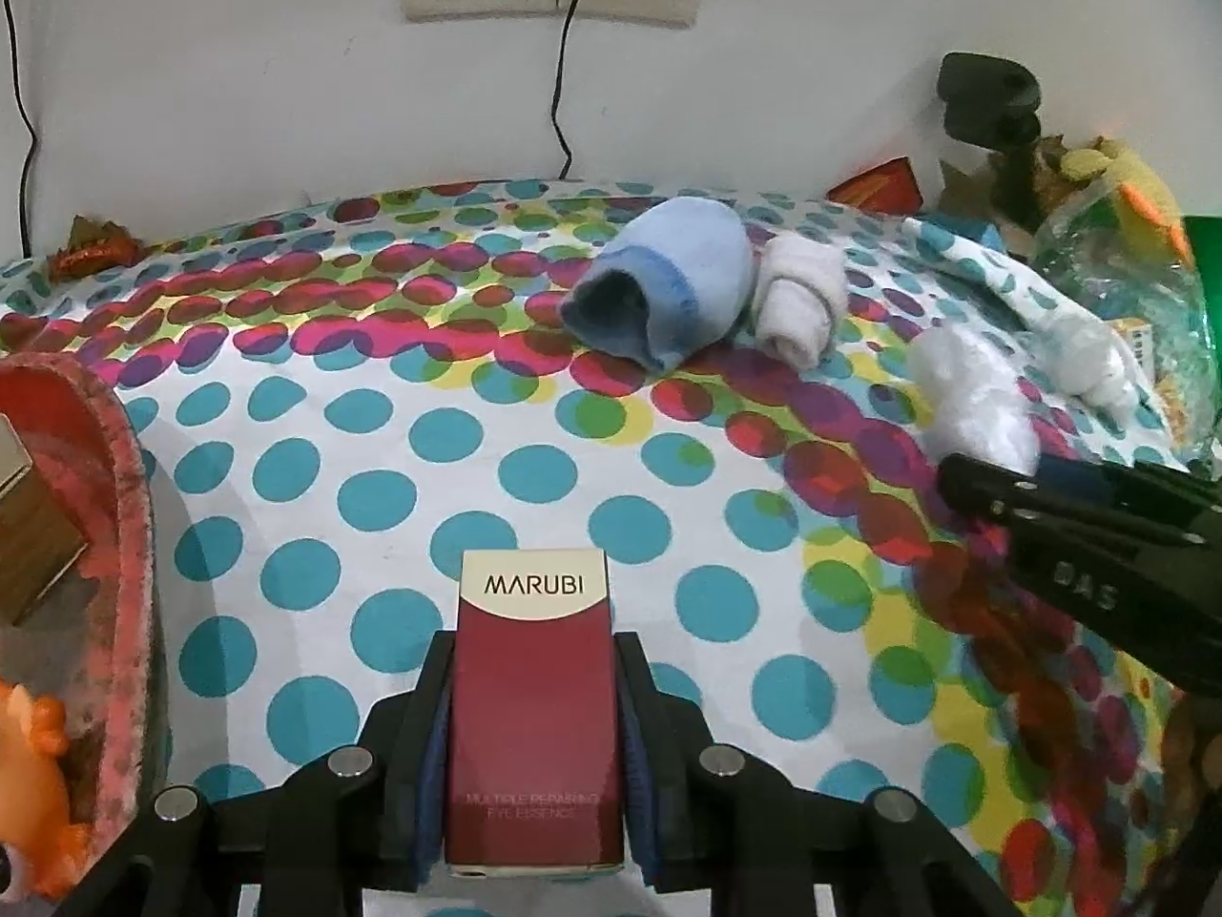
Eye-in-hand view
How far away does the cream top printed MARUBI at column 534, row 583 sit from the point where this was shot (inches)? 4.3in
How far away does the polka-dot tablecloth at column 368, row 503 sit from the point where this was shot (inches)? 6.9in
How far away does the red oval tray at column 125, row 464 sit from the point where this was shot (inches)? 5.3in
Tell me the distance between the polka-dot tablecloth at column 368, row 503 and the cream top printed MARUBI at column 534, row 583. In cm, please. 8.4cm
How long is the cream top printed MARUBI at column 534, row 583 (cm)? 2.7cm
